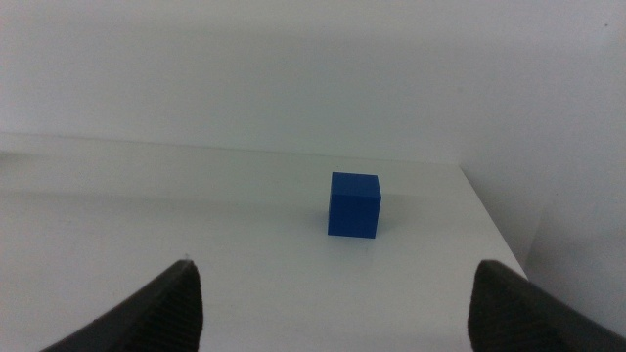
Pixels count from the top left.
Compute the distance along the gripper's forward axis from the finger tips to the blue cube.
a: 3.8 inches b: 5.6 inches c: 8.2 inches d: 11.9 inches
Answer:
d
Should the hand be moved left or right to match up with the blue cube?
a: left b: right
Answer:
b
